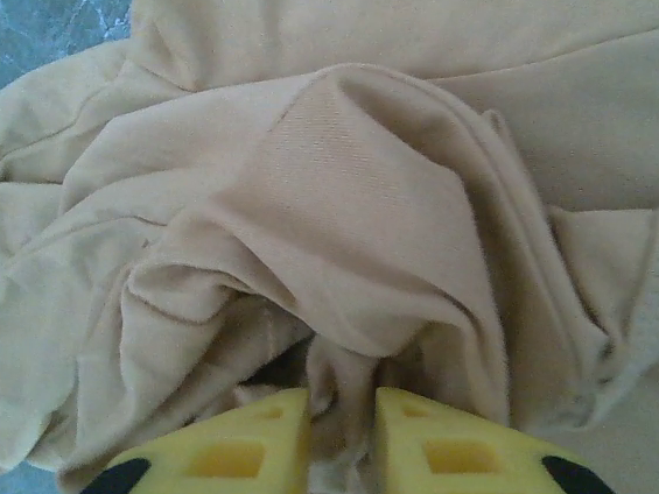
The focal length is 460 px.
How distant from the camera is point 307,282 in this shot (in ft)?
0.29

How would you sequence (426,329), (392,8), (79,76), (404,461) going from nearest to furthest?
(404,461) → (426,329) → (392,8) → (79,76)

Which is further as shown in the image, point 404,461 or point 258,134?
point 258,134

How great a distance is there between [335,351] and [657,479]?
0.09 meters

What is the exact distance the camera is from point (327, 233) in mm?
89

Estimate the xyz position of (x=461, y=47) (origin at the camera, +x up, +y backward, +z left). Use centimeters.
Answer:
(4.7, -10.5, -3.1)

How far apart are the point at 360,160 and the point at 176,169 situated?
0.224 feet

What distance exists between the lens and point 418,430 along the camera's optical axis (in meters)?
0.07

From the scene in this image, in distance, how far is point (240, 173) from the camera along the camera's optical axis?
10.2 centimetres

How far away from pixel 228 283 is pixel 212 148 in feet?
0.15

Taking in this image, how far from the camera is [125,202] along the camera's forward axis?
5.50 inches

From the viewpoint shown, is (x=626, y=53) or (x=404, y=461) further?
(x=626, y=53)

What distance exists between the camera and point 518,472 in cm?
6.0

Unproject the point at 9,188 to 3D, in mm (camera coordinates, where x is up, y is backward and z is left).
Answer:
(24, -189, 131)

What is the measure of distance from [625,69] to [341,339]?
8.1 centimetres

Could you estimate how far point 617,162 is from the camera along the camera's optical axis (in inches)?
3.77

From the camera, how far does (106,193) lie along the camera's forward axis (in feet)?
0.47

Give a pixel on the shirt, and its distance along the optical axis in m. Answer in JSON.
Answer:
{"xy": [348, 196], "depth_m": 0.088}
